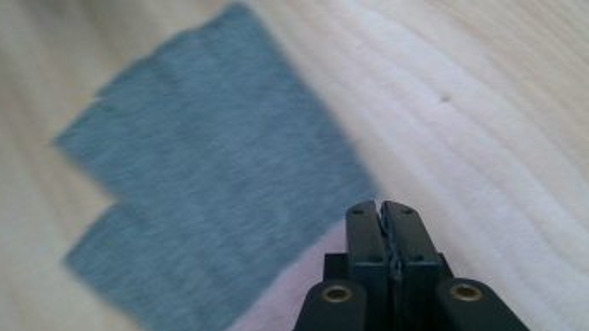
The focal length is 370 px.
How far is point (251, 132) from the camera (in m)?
0.144
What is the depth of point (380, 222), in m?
0.097
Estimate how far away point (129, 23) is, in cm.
16.0
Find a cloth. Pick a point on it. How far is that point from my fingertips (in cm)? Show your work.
Where the fingertips would meet: pixel (377, 227), depth ~ 11.2 cm
Cloth: pixel (205, 138), depth ~ 14.5 cm
Ahead = object depth - fingertip depth = 14.5 - 11.2 = 3.3 cm
Right of the fingertips ~ -6.4 cm
Down from the fingertips ~ -3.3 cm
Total distance = sqrt(ahead**2 + right**2 + down**2) = sqrt(3.3**2 + (-6.4)**2 + (-3.3)**2) = 7.9 cm
